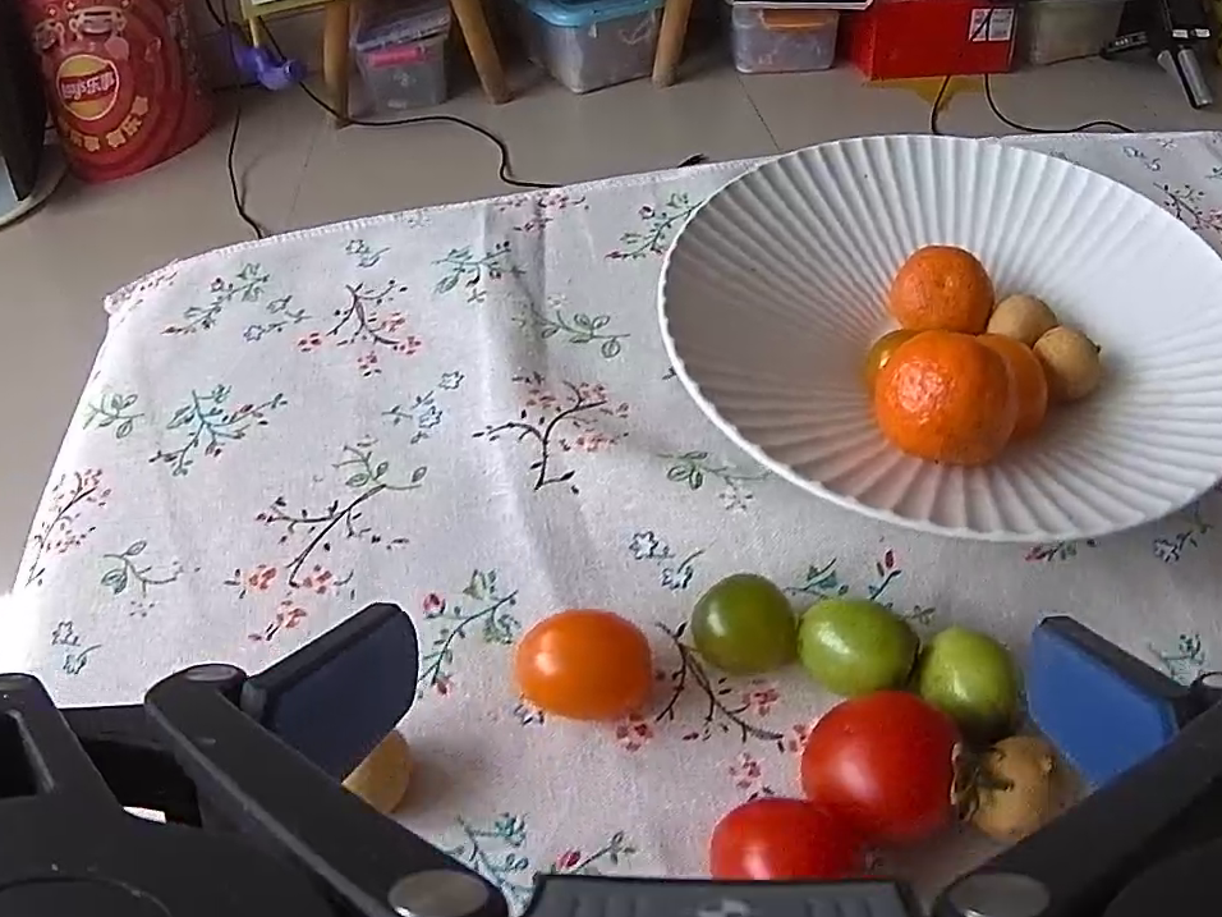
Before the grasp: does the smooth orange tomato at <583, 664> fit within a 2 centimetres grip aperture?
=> No
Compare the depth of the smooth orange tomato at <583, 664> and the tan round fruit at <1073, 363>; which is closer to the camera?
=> The smooth orange tomato
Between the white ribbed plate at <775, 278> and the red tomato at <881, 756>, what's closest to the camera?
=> The red tomato
